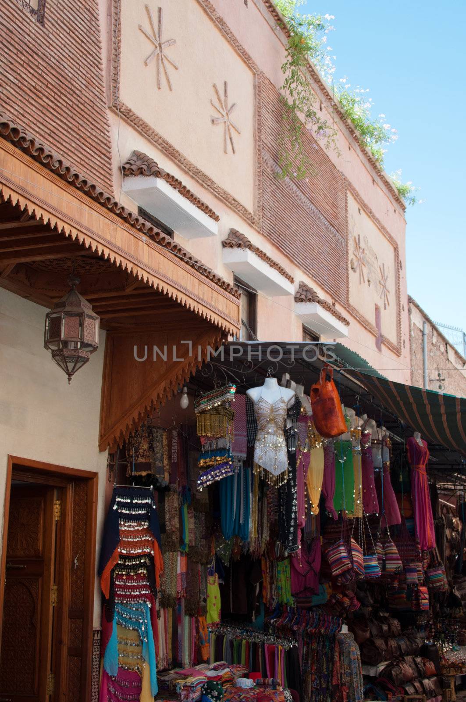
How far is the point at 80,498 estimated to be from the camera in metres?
6.57

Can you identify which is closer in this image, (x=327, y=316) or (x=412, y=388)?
(x=412, y=388)

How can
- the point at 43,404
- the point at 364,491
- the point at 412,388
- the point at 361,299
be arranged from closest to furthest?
the point at 43,404 < the point at 412,388 < the point at 364,491 < the point at 361,299

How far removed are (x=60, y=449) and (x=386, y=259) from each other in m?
12.1

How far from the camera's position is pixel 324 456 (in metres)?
8.03

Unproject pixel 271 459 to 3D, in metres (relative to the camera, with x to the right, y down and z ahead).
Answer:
(0.34, 0.94, 6.95)

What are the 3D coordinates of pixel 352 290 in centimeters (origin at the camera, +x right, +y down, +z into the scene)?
(217, -109, 1448)

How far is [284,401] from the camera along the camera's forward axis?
704 centimetres

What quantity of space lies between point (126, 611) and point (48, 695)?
33.5 inches

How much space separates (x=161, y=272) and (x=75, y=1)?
3.23 meters

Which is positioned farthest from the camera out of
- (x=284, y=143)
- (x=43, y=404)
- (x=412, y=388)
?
(x=284, y=143)

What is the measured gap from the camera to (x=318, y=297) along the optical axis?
11.6 meters

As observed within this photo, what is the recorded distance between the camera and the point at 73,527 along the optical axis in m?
6.54

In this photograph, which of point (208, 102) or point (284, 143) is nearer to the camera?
point (208, 102)

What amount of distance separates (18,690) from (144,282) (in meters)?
3.39

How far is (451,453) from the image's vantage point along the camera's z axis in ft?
36.7

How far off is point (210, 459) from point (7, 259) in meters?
2.73

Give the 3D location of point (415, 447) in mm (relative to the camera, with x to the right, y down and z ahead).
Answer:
(2069, 1089, 9031)

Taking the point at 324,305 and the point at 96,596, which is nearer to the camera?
the point at 96,596

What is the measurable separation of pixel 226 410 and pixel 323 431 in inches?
34.4

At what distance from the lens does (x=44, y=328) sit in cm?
590

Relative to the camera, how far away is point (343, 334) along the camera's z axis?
12.8 metres

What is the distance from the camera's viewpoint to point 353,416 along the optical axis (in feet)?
26.6
